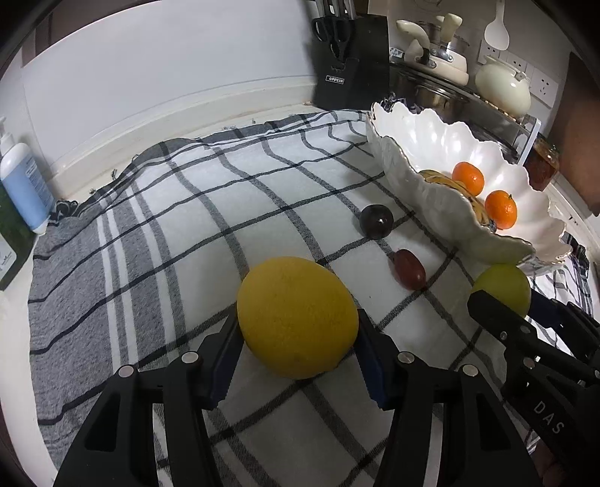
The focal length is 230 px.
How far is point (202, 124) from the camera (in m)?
0.314
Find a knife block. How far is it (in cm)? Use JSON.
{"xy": [357, 83], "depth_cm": 32.3}
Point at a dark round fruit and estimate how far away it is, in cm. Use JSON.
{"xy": [375, 220], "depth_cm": 17.0}
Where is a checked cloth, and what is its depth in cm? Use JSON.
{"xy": [144, 271], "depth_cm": 15.0}
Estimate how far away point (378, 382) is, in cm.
6.7
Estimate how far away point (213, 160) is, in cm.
24.0
